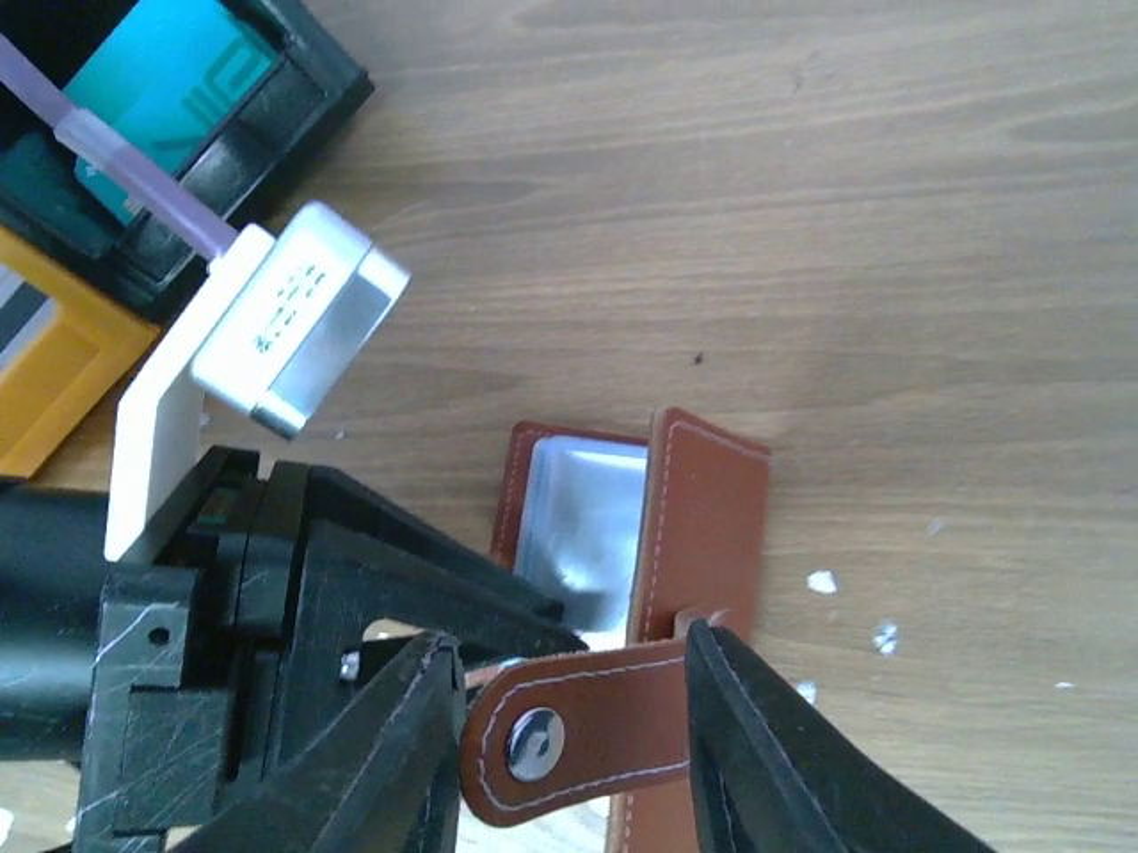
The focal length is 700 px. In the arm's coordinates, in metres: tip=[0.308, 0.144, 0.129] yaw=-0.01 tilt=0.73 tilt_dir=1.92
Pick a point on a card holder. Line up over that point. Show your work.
Card holder: pixel (614, 702)
Spot straight below the gripper: (583, 665)
Gap right in the picture: about 0.003 m
Gap up in the picture: about -0.006 m
Picture right, in the arm's axes = (cos(yaw), sin(yaw)) = (cos(-0.01), sin(-0.01)) = (1.000, -0.010)
Picture up, in the arm's axes = (-sin(yaw), cos(yaw)) = (0.010, 1.000)
Move = gap right * picture right + gap up * picture up = 0.003 * (1.000, -0.010) + (-0.006) * (0.010, 1.000) = (0.003, -0.006) m
Target = tip + move = (0.308, 0.144) + (0.003, -0.006) = (0.311, 0.138) m
Distance to move = sqrt(0.003^2 + (-0.006)^2) = 0.007 m
Already lined up (within 0.02 m)? 0.007 < 0.02, so yes
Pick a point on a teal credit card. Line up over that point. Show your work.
Teal credit card: pixel (180, 63)
Spot straight below the gripper: (583, 665)
Gap right in the picture: about -0.185 m
Gap up in the picture: about 0.211 m
Picture right, in the arm's axes = (cos(yaw), sin(yaw)) = (cos(-0.01), sin(-0.01)) = (1.000, -0.010)
Picture up, in the arm's axes = (-sin(yaw), cos(yaw)) = (0.010, 1.000)
Move = gap right * picture right + gap up * picture up = -0.185 * (1.000, -0.010) + 0.211 * (0.010, 1.000) = (-0.183, 0.213) m
Target = tip + move = (0.308, 0.144) + (-0.183, 0.213) = (0.125, 0.357) m
Distance to move = sqrt((-0.183)^2 + 0.213^2) = 0.281 m
Already lined up (within 0.02 m)? 0.281 >= 0.02, so no
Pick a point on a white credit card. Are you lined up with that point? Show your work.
White credit card: pixel (25, 310)
Spot straight below the gripper: (583, 665)
Gap right in the picture: about -0.267 m
Gap up in the picture: about 0.123 m
Picture right, in the arm's axes = (cos(yaw), sin(yaw)) = (cos(-0.01), sin(-0.01)) = (1.000, -0.010)
Picture up, in the arm's axes = (-sin(yaw), cos(yaw)) = (0.010, 1.000)
Move = gap right * picture right + gap up * picture up = -0.267 * (1.000, -0.010) + 0.123 * (0.010, 1.000) = (-0.266, 0.126) m
Target = tip + move = (0.308, 0.144) + (-0.266, 0.126) = (0.042, 0.270) m
Distance to move = sqrt((-0.266)^2 + 0.126^2) = 0.294 m
Lined up (within 0.02 m)? 0.294 >= 0.02, so no
